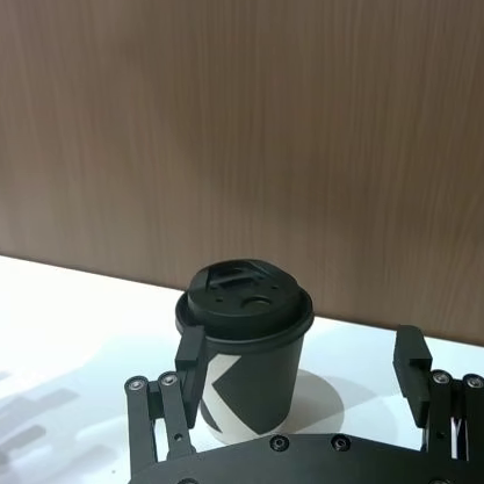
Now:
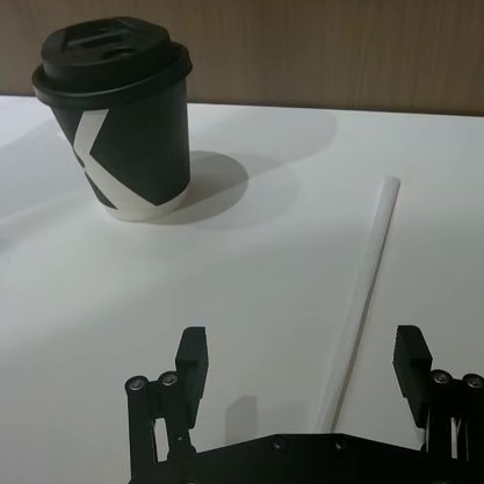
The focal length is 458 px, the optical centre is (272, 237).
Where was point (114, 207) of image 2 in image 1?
[219, 430]
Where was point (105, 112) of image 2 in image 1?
[236, 357]
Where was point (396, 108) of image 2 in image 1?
[483, 342]
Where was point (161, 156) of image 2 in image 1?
[273, 392]
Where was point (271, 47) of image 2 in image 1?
[366, 275]
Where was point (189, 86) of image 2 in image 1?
hidden
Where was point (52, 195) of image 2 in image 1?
hidden
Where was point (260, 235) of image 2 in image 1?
out of view
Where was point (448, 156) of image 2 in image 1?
out of view
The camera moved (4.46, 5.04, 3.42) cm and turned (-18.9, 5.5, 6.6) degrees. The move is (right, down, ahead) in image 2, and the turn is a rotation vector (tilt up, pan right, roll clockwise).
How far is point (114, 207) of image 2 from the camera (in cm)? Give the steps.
In image 1: (219, 430)
Lens distortion: small
Without the rotation = (219, 430) rotated by (18.9, -5.5, -6.6) degrees = (192, 277)
Shift in x = 192 − 114 = 78 px
Pixels from centre = 192 − 272 = -80 px
Depth = (focal length × move right − pixels from centre × move ahead) ÷ shift = (458 × 4.46 − (-80) × 3.42) ÷ 78 = (2042.68 − (-273.6)) ÷ 78 = 2316.28 ÷ 78 = 29.7 cm
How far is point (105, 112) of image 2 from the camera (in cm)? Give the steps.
In image 1: (236, 357)
Lens distortion: small
Without the rotation = (236, 357) rotated by (18.9, -5.5, -6.6) degrees = (198, 210)
Shift in y = 210 − 112 = 98 px
Pixels from centre = 210 − 237 = -27 px
Depth = (focal length × move down − pixels from centre × move ahead) ÷ shift = (458 × 5.04 − (-27) × 3.42) ÷ 98 = (2308.32 − (-92.34)) ÷ 98 = 2400.66 ÷ 98 = 24.5 cm
